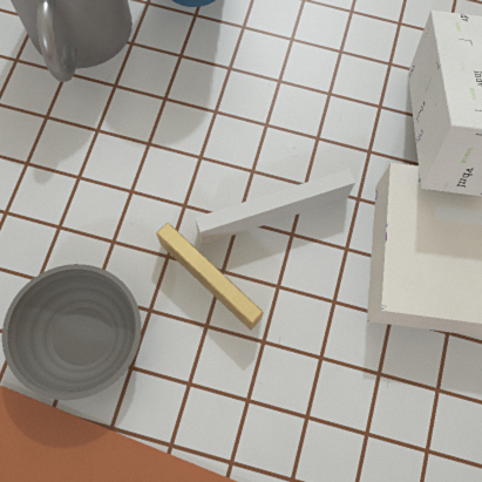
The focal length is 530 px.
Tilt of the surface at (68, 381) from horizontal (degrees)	44
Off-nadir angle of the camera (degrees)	20
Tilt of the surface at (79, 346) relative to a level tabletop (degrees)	0
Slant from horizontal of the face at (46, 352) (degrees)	36
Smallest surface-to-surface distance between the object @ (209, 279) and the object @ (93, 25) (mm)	119
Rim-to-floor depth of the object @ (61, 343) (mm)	23
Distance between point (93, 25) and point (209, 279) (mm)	193
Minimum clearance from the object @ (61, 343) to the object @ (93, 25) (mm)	125
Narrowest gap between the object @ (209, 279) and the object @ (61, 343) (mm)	37
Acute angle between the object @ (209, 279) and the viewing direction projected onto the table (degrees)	49
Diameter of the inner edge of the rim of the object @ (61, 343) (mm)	75
